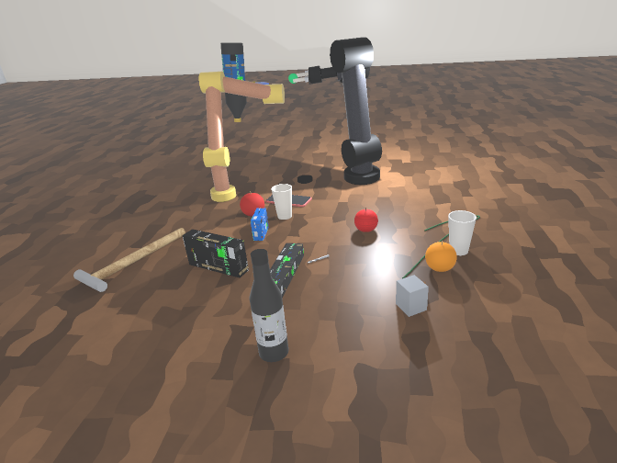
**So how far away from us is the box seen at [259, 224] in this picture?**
1.266 meters, roughly.

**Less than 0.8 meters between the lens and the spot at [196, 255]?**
no

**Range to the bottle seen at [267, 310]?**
About 0.799 meters.

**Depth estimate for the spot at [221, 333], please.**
0.947 meters from the camera.

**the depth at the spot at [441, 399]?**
I'd say 0.746 meters.

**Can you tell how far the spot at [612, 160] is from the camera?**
Estimated at 1.637 meters.

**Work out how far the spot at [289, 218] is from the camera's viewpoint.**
The spot at [289, 218] sits about 1.406 meters away.

